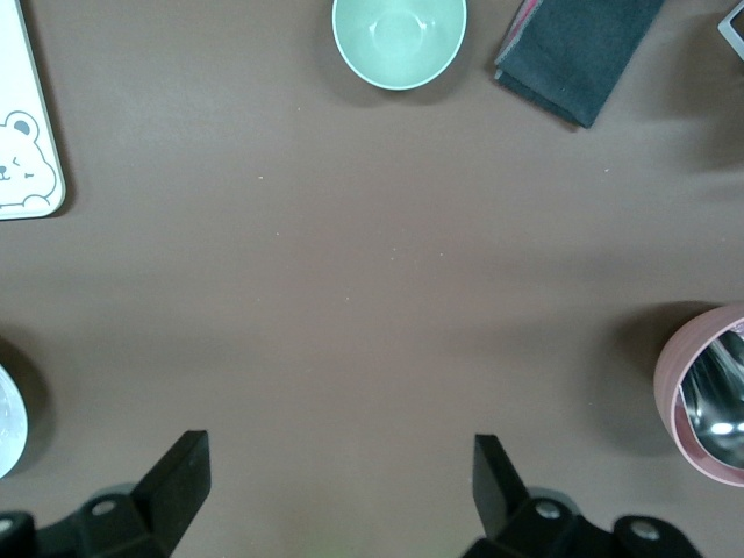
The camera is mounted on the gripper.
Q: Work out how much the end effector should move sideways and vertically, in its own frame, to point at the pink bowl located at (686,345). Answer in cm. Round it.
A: right: 32 cm; down: 4 cm
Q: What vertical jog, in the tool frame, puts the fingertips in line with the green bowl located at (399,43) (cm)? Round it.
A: up: 26 cm
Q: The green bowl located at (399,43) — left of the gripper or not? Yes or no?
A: no
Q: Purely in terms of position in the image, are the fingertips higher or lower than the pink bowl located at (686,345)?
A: lower
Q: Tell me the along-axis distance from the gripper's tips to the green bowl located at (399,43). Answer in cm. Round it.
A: approximately 31 cm
